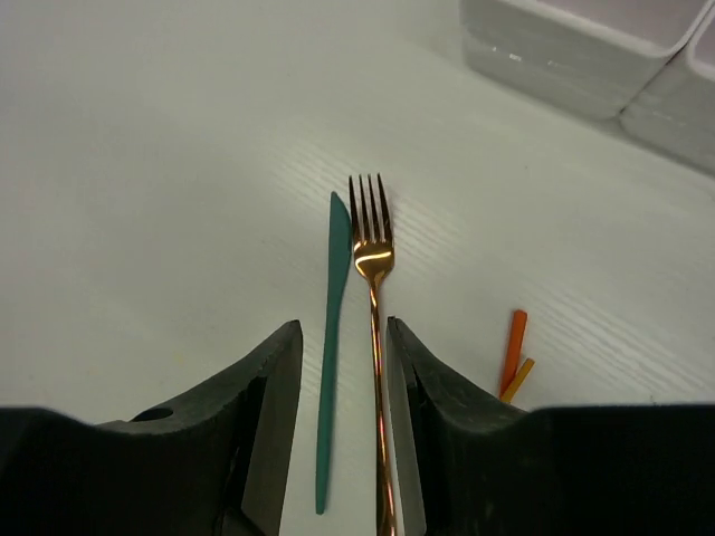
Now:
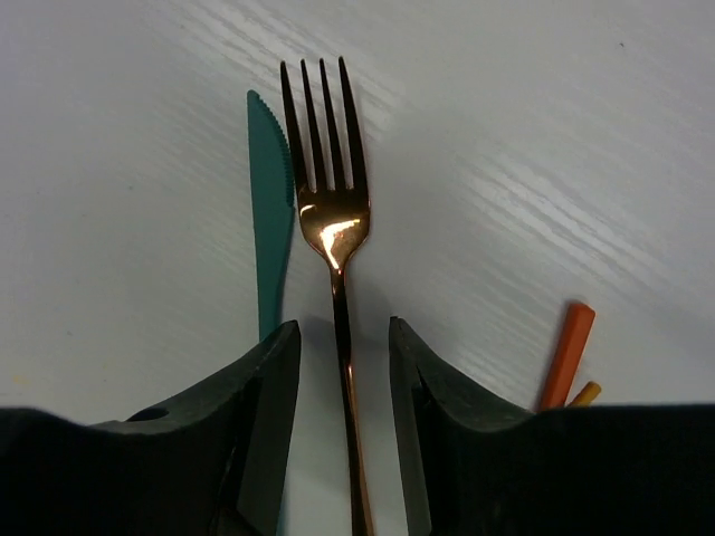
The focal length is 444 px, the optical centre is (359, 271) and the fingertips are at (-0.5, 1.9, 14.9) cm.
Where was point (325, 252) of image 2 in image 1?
[366, 276]
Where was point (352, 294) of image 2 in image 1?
[381, 304]
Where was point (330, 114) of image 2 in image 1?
[373, 202]
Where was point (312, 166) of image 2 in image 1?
[362, 230]
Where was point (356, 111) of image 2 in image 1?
[387, 201]
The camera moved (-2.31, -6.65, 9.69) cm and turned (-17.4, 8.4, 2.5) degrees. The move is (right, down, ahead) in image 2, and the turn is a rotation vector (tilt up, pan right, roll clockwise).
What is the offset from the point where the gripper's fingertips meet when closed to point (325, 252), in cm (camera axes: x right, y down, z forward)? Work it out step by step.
Same point in image 1: (366, 276)
Lens distortion: small
Corrected for the turn = (366, 276) rotated by (17.4, -8.4, -2.5) degrees = (296, 138)
Shift in y = 138 - 252 = -114 px
Pixels from centre = 138 - 271 = -133 px
Depth = (focal length · move down - pixels from centre · move ahead) / shift = (444 · (-6.65) - (-133) · 9.69) / (-114) = (-2952.6 - (-1288.77)) / (-114) = -1663.83 / (-114) = 14.6 cm
Right of the camera = (x - centre x) · depth / focal length = (325 - 359) · 14.6 / 444 = -1.1 cm
Down from the camera = (y - centre y) · depth / focal length = (252 - 271) · 14.6 / 444 = -0.6 cm
Offset = (right, down, depth) - fingertips = (-1.1, -0.6, 14.6) - (-0.5, 1.9, 14.9) = (-0.6, -2.5, -0.3) cm
Would closing now pinch that exact spot? no
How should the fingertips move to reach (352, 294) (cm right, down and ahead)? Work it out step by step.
Same point in image 1: (381, 304)
Lens distortion: small
Corrected for the turn = (381, 304) rotated by (17.4, -8.4, -2.5) degrees = (313, 167)
Shift in y = 167 - 294 = -127 px
Pixels from centre = 167 - 271 = -104 px
Depth = (focal length · move down - pixels from centre · move ahead) / shift = (444 · (-6.65) - (-104) · 9.69) / (-127) = (-2952.6 - (-1007.76)) / (-127) = -1944.84 / (-127) = 15.3 cm
Right of the camera = (x - centre x) · depth / focal length = (352 - 359) · 15.3 / 444 = -0.2 cm
Down from the camera = (y - centre y) · depth / focal length = (294 - 271) · 15.3 / 444 = 0.8 cm
Offset = (right, down, depth) - fingertips = (-0.2, 0.8, 15.3) - (-0.5, 1.9, 14.9) = (0.3, -1.1, 0.4) cm
Would closing now pinch that exact spot? maybe
